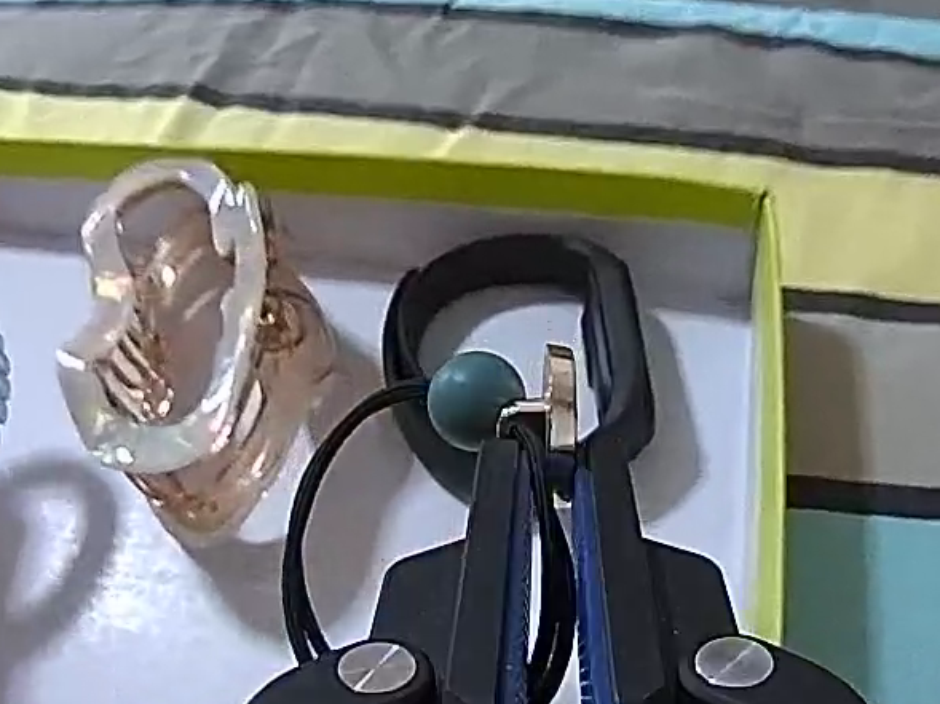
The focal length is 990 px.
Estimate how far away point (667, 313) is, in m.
0.222
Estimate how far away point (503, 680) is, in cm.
7.6
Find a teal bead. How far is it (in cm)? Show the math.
Location: (471, 390)
Edge pixels: (437, 430), (507, 360)
Span in pixels = sqrt((507 - 437)^2 + (430 - 360)^2) = 99 px
True span ≈ 1.4 cm
Depth = focal length * true span / span in pixels = 990 * 1.4 / 99 = 14.0 cm
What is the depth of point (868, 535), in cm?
18.0
